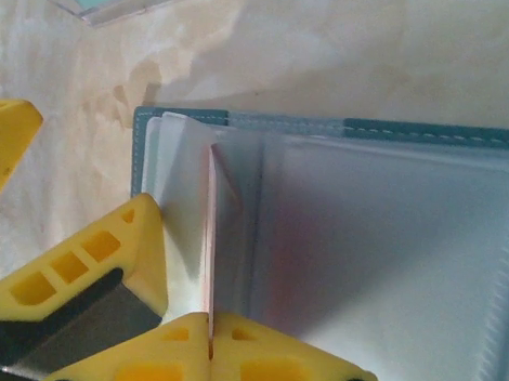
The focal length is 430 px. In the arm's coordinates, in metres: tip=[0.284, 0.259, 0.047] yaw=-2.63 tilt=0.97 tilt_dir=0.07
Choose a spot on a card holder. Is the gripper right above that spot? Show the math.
Card holder: pixel (379, 235)
Where the gripper would land: (311, 298)
Gap right in the picture: about 0.019 m
Gap up in the picture: about 0.021 m
Picture right, in the arm's axes = (cos(yaw), sin(yaw)) = (cos(-2.63), sin(-2.63)) = (-0.872, -0.490)
Picture up, in the arm's axes = (-sin(yaw), cos(yaw)) = (0.490, -0.872)
Move = gap right * picture right + gap up * picture up = 0.019 * (-0.872, -0.490) + 0.021 * (0.490, -0.872) = (-0.006, -0.028) m
New position = tip + move = (0.284, 0.259) + (-0.006, -0.028) = (0.278, 0.231) m
Length of the move = sqrt((-0.006)^2 + (-0.028)^2) = 0.029 m
Lined up (within 0.02 m)? 0.029 >= 0.02, so no
